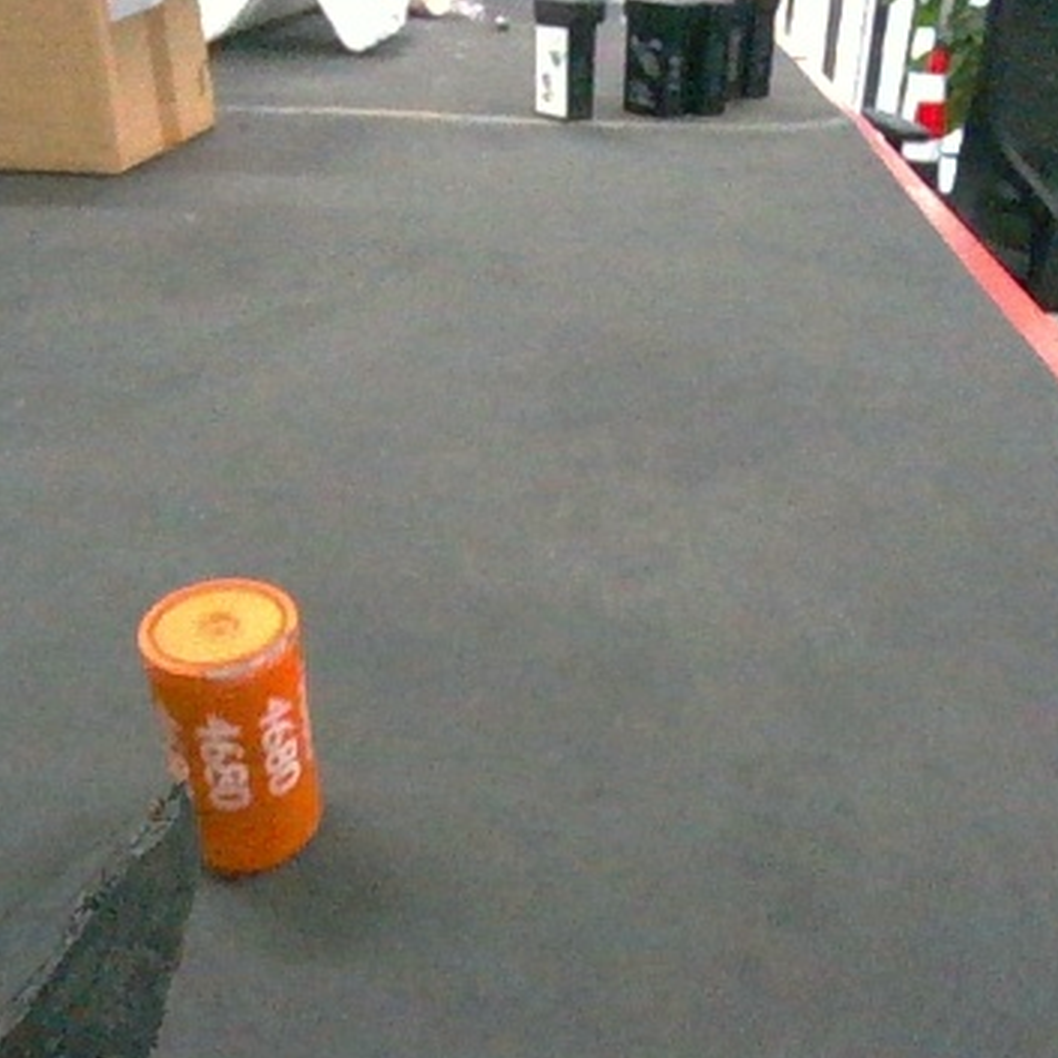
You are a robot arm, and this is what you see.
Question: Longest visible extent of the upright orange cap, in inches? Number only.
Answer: 3.6

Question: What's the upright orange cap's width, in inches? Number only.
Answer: 1.6

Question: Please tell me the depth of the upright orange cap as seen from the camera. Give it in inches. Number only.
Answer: 13.5

